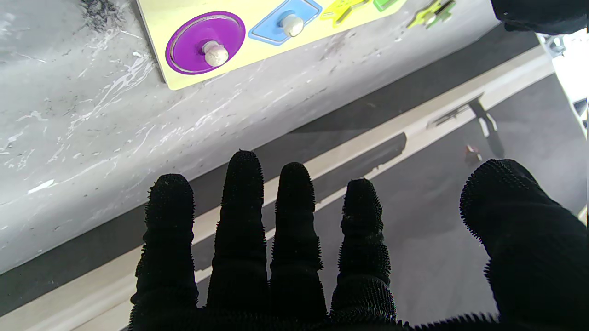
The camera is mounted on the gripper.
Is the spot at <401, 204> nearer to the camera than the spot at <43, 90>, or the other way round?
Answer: That would be the spot at <43, 90>.
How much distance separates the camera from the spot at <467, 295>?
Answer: It's roughly 61.3 cm from the lens.
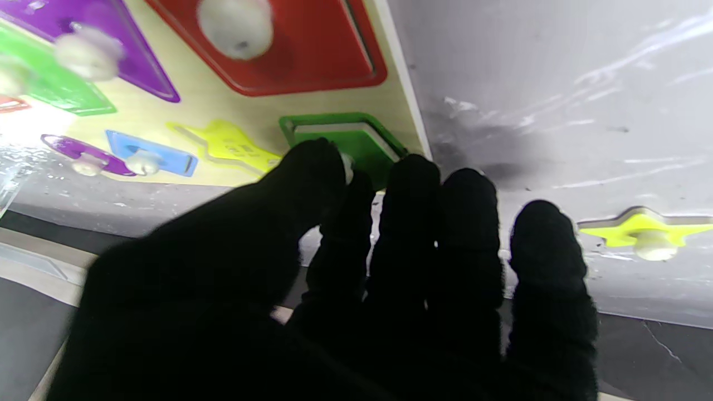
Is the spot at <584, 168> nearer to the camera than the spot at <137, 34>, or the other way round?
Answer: That would be the spot at <137, 34>.
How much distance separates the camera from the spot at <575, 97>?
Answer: It's roughly 7.7 cm from the lens.
